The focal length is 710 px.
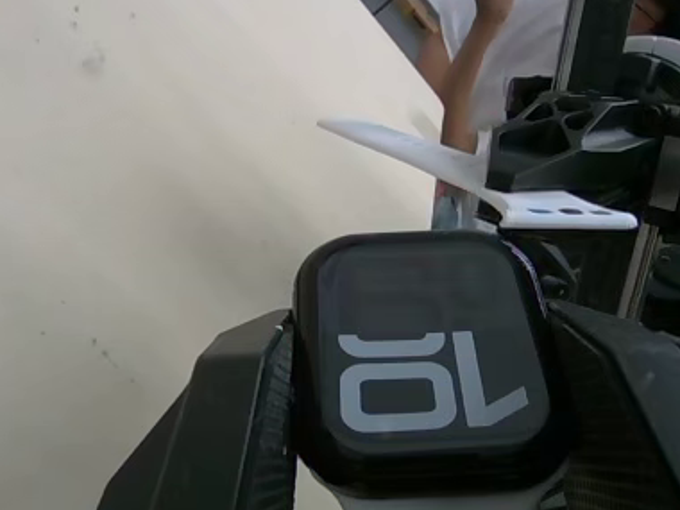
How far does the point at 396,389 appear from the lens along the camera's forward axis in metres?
0.09

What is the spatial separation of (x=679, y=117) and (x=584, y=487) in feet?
0.42

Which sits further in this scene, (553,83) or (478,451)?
(553,83)

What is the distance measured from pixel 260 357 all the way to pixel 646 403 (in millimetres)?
42

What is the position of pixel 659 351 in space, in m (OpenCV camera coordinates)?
(0.035, 0.011, 0.076)

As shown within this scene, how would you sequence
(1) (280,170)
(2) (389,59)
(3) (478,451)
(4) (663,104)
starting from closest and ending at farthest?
(3) (478,451) → (4) (663,104) → (1) (280,170) → (2) (389,59)

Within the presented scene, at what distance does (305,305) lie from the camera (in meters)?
0.10

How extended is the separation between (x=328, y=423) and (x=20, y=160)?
0.19m

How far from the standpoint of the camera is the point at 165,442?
0.07 meters

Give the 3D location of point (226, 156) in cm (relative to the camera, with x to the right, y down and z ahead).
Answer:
(-5.3, -4.5, 32.9)

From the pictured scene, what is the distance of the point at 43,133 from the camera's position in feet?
0.81

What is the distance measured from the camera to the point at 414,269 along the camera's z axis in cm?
10.3

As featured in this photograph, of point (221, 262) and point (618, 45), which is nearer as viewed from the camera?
point (618, 45)

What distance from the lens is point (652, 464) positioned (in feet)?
0.20

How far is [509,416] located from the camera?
0.276 ft

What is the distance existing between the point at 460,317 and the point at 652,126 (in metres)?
0.11

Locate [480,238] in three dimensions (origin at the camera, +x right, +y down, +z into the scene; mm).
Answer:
(21, -2, 108)

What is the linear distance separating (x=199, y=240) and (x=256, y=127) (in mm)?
104

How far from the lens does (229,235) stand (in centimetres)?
29.8

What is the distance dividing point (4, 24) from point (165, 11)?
109mm

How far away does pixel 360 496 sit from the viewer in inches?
3.30

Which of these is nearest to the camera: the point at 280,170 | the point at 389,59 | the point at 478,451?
the point at 478,451

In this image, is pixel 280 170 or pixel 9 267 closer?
pixel 9 267
